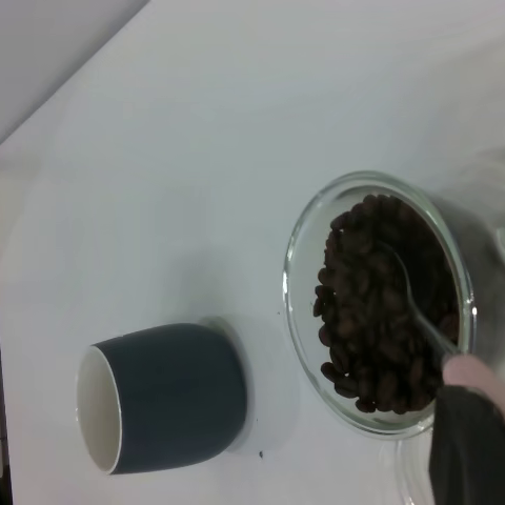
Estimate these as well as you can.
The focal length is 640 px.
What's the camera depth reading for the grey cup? The distance from the camera to the grey cup is 0.383 meters.
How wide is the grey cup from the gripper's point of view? Measured across, the grey cup comes to 0.115 meters.
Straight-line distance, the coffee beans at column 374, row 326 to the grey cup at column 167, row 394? The vector from the coffee beans to the grey cup has a length of 0.193 meters.
